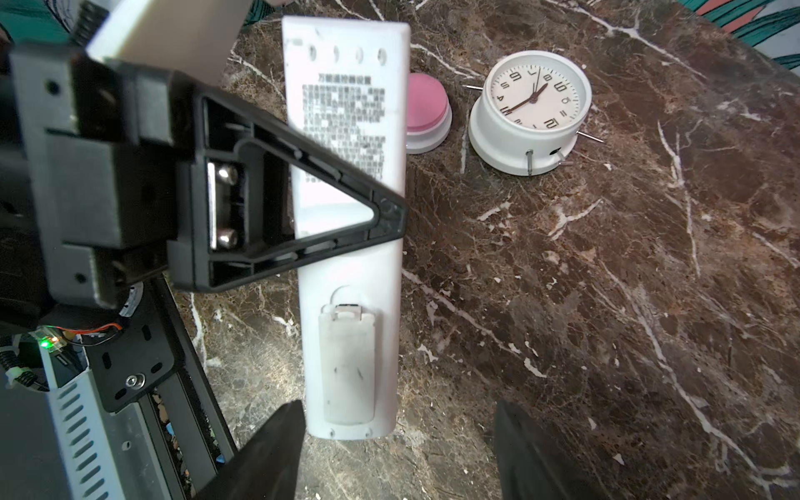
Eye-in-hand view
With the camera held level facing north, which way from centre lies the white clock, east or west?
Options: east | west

east

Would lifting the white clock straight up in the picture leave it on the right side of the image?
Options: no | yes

yes

